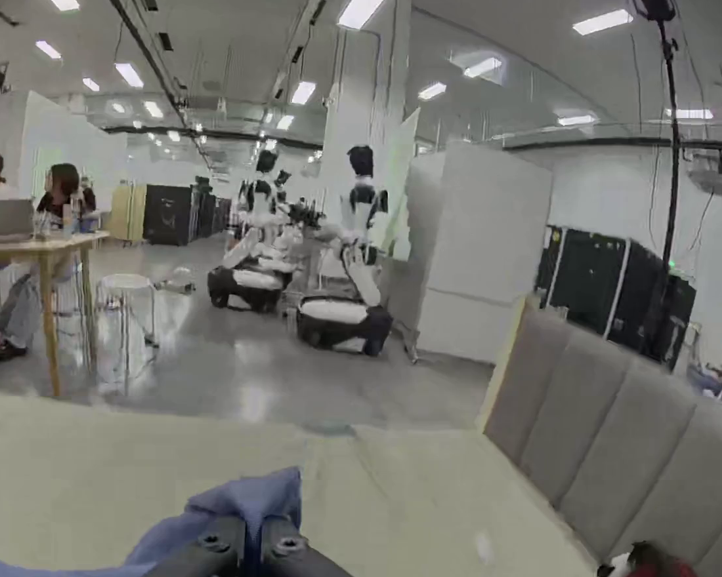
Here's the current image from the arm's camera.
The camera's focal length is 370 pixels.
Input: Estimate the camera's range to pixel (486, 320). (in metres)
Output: 3.047
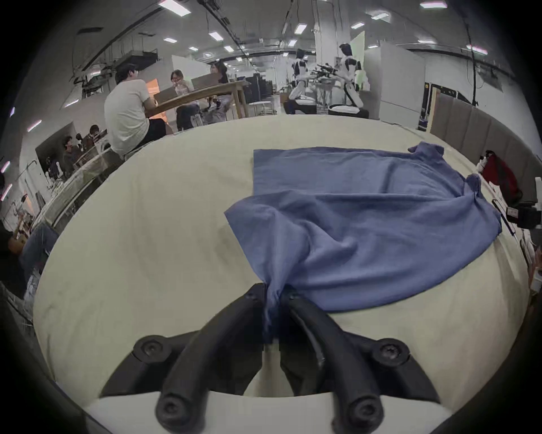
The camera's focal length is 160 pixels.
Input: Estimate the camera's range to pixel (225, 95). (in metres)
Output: 1.855
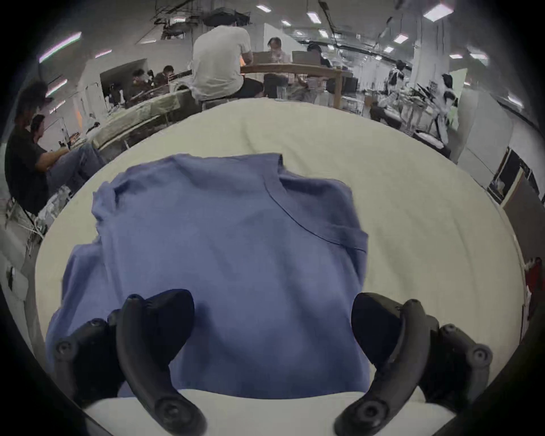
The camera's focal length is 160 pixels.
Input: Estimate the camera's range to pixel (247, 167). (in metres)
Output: 0.221
